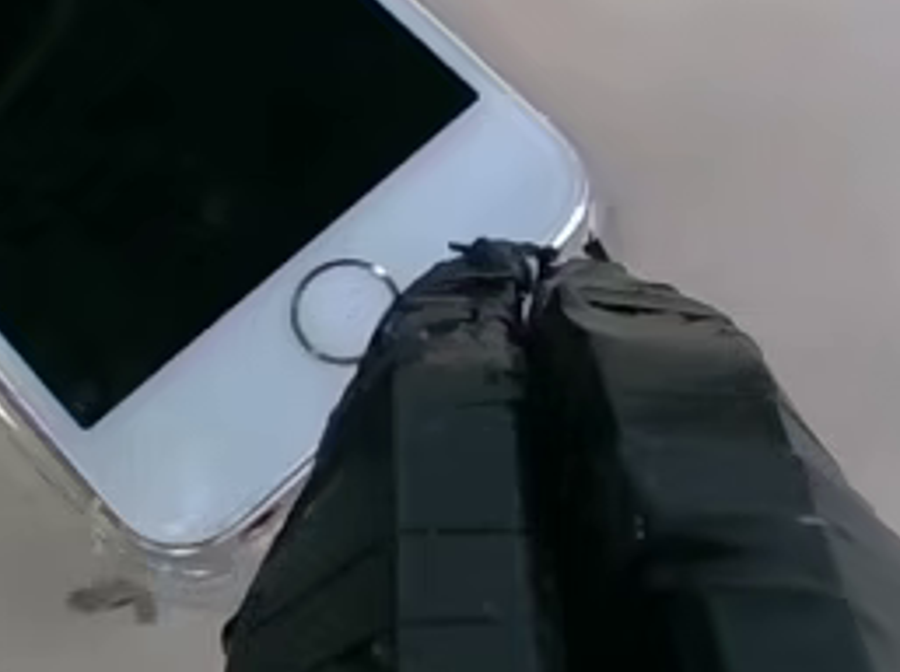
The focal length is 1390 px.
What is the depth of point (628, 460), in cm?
6.6
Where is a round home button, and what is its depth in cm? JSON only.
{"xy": [341, 302], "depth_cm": 13.1}
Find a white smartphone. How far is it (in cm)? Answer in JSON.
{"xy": [106, 99], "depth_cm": 14.0}
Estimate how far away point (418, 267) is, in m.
0.13
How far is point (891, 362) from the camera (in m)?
0.13
